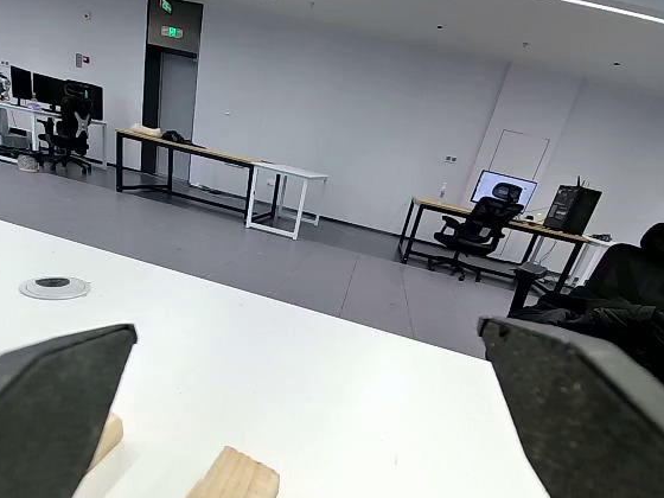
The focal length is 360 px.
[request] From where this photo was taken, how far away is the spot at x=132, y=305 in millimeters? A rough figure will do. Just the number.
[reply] 380
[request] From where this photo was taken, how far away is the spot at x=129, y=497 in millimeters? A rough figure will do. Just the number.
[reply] 181
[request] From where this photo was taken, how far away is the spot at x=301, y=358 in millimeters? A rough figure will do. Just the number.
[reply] 347
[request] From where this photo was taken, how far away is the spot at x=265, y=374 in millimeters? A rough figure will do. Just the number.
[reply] 313
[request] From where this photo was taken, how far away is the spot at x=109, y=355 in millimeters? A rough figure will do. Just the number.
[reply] 80
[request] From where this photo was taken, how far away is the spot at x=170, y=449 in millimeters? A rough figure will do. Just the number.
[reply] 215
